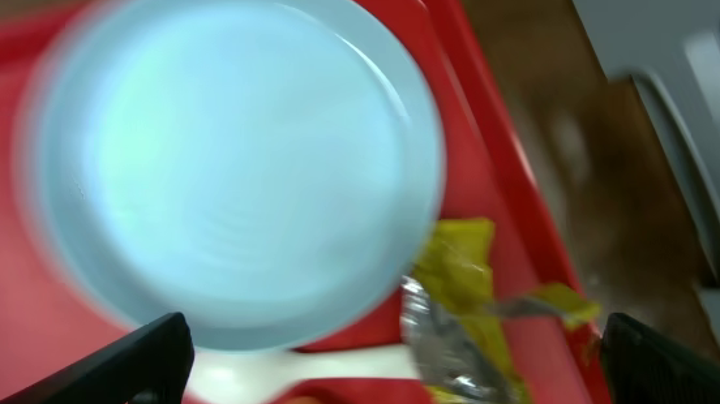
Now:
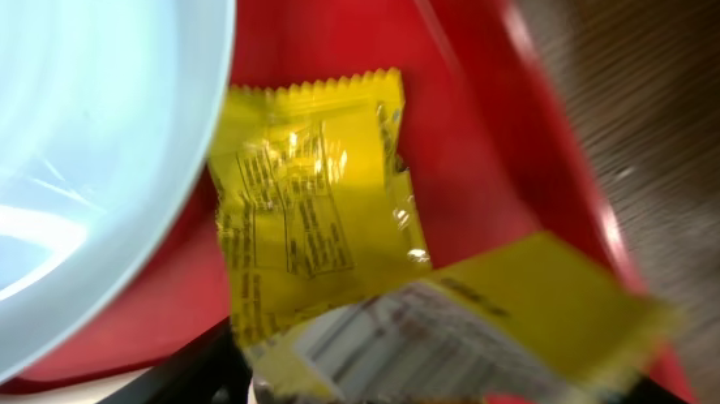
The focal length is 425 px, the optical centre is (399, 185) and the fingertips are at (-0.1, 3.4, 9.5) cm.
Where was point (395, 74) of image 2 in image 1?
[487, 221]
